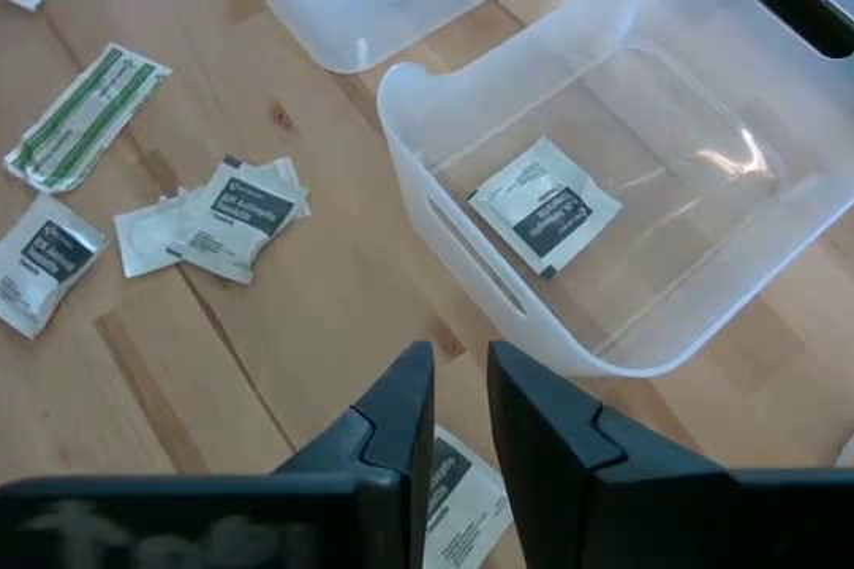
If the white packet near (34, 266) were turned to face the pale packet near (247, 204), would it be facing to the right or left in the photo?
a: left b: right
Answer: b
Seen from the camera, which direction should I sweep my arm to get from the pale packet near (247, 204) over to the white packet near (34, 266): left or right?
a: right b: left
Answer: b
